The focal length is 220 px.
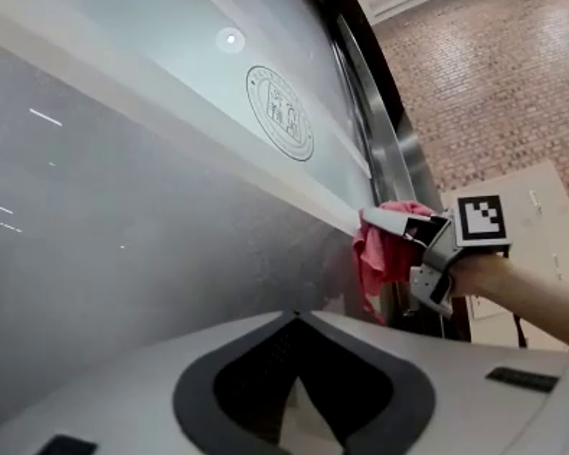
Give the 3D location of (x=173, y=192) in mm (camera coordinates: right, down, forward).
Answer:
(-69, -21, 125)

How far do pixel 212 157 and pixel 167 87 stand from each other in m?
0.056

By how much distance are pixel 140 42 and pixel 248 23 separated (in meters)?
0.201

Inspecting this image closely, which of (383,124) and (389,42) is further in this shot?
(389,42)

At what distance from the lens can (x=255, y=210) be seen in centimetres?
16.7

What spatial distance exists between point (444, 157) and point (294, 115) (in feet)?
7.175

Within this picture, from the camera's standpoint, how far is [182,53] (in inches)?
4.97

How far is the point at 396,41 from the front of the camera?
2363 mm

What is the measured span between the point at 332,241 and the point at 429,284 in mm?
130

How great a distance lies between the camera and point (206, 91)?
142mm

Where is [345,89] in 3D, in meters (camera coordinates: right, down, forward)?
(0.199, -0.448, 0.612)

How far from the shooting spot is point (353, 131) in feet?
1.785

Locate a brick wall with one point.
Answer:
(536, 88)

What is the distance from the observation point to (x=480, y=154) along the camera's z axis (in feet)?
5.076

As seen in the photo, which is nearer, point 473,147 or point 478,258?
point 478,258

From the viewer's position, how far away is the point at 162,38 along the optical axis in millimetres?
111

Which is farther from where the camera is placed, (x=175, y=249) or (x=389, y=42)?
(x=389, y=42)

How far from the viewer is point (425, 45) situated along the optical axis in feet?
6.854
